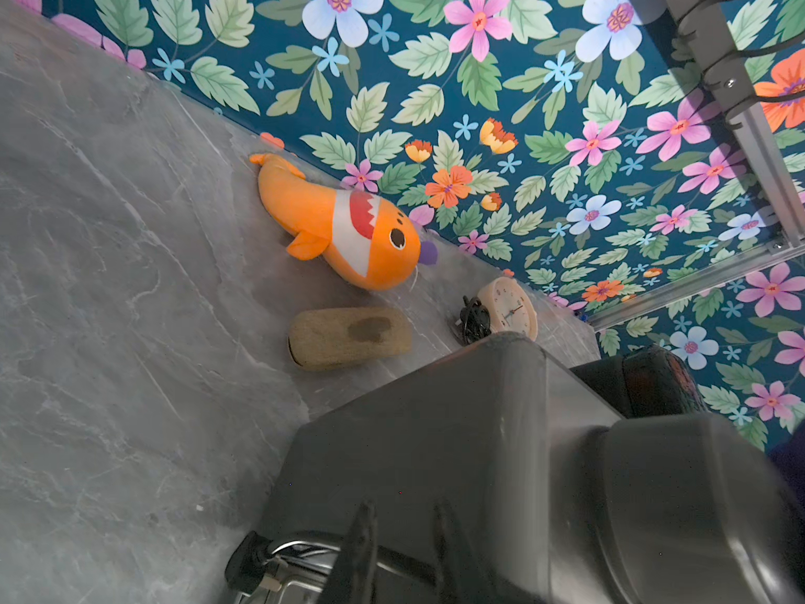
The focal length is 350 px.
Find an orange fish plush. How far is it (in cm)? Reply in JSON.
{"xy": [346, 226], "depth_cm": 38.6}
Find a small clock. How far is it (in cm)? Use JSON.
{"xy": [506, 302], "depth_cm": 62.6}
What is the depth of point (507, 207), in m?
0.606
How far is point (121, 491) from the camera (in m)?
0.260
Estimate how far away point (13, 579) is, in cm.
21.5
